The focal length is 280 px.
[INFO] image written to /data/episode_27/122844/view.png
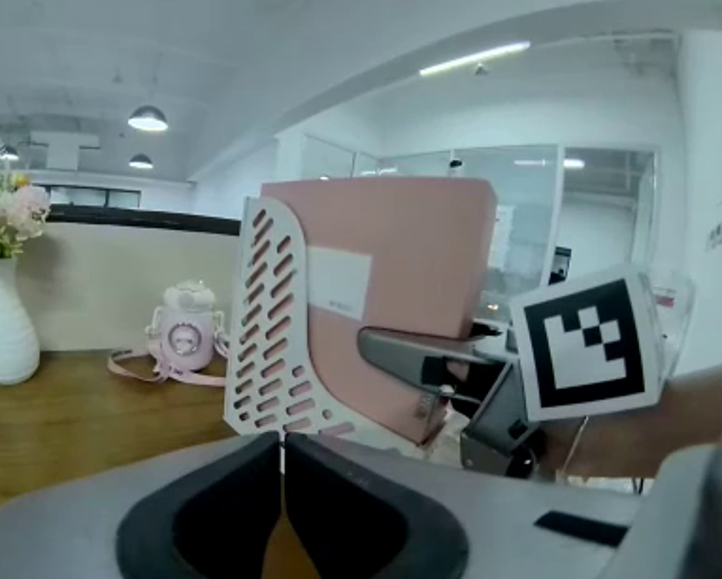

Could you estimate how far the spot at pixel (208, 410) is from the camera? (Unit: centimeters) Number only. 35.3
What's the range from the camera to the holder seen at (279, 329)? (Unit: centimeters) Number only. 27.5
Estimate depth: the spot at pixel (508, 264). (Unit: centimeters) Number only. 311.2
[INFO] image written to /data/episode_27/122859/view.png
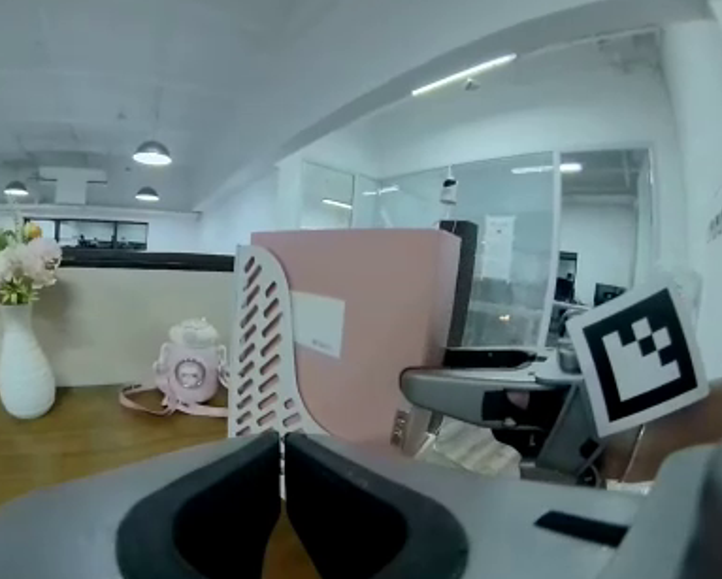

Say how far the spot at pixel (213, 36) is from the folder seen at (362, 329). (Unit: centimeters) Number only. 344.9
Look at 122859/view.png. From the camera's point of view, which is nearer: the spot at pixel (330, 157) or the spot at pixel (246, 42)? spot at pixel (246, 42)
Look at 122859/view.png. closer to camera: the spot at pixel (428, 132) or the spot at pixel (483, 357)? spot at pixel (483, 357)
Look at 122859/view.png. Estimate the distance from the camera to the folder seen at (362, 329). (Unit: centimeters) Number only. 23.9
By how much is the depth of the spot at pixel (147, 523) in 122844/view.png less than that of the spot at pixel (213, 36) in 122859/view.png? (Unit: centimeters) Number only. 201.3
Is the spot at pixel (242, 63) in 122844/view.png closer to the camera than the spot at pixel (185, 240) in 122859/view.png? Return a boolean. True
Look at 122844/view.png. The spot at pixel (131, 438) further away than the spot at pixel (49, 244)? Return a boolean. False
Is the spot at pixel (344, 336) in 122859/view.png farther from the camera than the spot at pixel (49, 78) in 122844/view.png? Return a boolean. False
